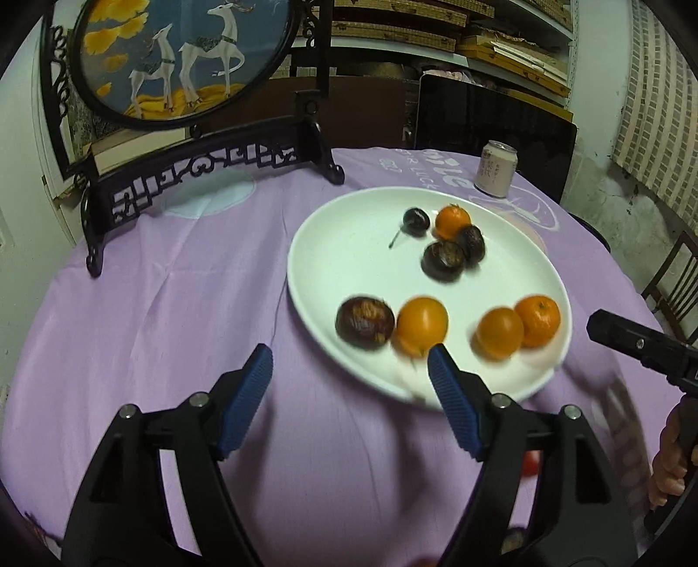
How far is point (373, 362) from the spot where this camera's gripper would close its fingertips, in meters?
0.045

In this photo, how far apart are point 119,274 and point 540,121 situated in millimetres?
1522

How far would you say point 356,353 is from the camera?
0.544 feet

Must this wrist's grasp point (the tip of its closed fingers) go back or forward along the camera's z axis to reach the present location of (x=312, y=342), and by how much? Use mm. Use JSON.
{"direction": "forward", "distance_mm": 58}

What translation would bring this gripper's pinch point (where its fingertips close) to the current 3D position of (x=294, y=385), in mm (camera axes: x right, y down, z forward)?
(-35, 37, 33)

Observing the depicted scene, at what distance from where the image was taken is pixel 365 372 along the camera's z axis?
5.45 inches

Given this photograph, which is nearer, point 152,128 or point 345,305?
point 345,305

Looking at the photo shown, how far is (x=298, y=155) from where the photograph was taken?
399mm

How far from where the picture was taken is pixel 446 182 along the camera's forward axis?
421mm

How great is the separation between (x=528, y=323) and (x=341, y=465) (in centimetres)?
16.2

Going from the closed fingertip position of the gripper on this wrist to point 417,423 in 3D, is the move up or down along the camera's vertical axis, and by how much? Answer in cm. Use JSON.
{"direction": "down", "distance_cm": 5.9}

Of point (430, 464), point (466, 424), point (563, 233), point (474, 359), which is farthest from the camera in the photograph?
point (563, 233)

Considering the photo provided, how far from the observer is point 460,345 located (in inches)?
7.31

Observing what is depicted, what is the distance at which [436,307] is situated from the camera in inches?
6.64

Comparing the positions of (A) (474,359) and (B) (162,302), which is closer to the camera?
(A) (474,359)

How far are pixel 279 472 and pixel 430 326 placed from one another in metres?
0.129

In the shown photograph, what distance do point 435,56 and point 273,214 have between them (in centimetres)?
106.8

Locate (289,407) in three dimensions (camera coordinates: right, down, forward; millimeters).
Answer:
(-38, 83, 152)

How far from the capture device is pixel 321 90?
334 mm

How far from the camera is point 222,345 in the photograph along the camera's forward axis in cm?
18.0

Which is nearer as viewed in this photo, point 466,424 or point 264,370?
point 466,424

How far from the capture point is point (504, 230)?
271 mm

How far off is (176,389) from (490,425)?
188mm

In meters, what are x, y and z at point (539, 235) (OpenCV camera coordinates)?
(0.278, -0.060, 0.317)

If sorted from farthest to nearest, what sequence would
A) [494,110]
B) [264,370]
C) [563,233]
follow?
[494,110]
[563,233]
[264,370]

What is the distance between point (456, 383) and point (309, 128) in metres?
0.393

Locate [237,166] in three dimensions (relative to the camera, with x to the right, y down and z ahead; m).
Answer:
(-0.197, -0.194, 0.417)
